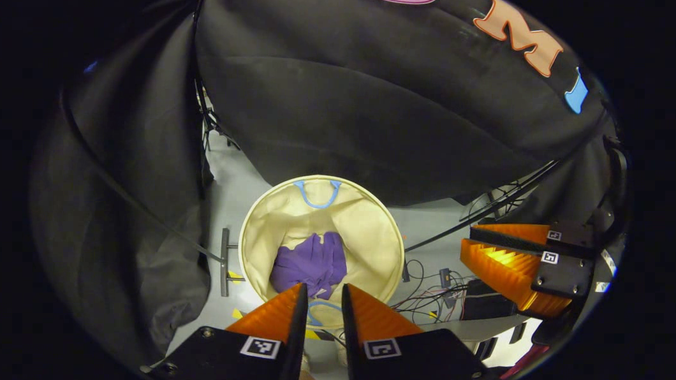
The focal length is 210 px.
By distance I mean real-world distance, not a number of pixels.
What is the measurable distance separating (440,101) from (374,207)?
359mm

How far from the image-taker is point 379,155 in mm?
606

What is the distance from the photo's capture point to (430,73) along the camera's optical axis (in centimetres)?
37.1

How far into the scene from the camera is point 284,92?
17.04 inches

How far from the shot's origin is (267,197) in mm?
358

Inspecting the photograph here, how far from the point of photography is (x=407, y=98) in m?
0.441

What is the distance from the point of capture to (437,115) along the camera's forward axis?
0.473 metres

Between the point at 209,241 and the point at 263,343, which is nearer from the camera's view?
the point at 263,343

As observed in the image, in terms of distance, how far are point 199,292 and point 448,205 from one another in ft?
4.116

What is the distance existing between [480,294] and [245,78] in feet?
4.457

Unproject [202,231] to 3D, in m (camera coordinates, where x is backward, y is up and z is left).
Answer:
(-0.608, -0.167, 0.491)

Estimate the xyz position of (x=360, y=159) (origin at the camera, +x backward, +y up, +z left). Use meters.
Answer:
(-0.621, 0.106, -0.070)

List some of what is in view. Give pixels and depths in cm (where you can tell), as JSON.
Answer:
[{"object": "round cream hamper", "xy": [376, 234]}, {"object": "pale floor", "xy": [226, 189], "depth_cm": 69.9}]

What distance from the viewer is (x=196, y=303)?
1.679 feet

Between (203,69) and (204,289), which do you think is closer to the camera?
(203,69)

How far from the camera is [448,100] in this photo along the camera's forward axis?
430mm

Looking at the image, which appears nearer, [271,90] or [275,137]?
[271,90]

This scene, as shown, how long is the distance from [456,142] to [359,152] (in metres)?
0.311
